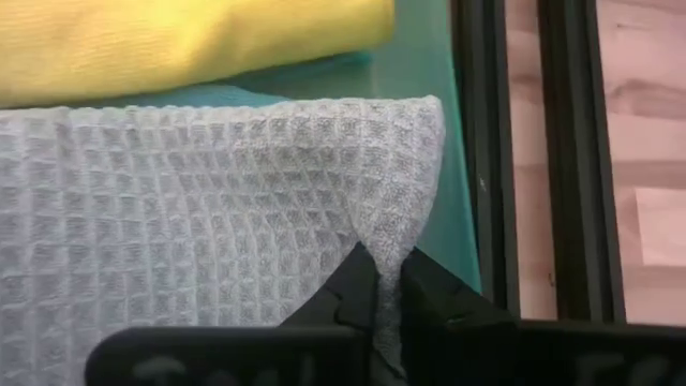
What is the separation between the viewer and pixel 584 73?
0.176 meters

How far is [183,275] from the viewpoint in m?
0.109

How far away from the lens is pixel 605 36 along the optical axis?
0.683 ft

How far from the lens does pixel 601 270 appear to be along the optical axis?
0.519ft

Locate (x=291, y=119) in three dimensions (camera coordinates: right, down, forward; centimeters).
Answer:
(-1.6, -2.3, 10.4)

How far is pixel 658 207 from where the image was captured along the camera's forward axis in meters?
0.199

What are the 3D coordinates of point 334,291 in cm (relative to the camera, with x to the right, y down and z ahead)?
(-0.2, 2.0, 7.1)

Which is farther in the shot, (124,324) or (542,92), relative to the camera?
(542,92)

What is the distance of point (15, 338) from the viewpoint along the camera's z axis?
3.64 inches

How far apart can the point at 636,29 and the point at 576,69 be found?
3.21 inches

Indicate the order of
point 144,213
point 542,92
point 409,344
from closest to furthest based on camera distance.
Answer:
point 409,344, point 144,213, point 542,92

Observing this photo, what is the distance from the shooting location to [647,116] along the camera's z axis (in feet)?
0.678

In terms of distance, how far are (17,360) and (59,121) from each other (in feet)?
0.219

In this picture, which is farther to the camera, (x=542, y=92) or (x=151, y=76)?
(x=542, y=92)

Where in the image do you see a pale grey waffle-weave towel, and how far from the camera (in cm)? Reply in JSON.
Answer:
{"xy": [193, 214], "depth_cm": 11.1}

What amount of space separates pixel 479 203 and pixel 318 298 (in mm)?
110

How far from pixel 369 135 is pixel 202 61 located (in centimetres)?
6.1

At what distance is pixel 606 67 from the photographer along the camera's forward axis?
0.205 metres
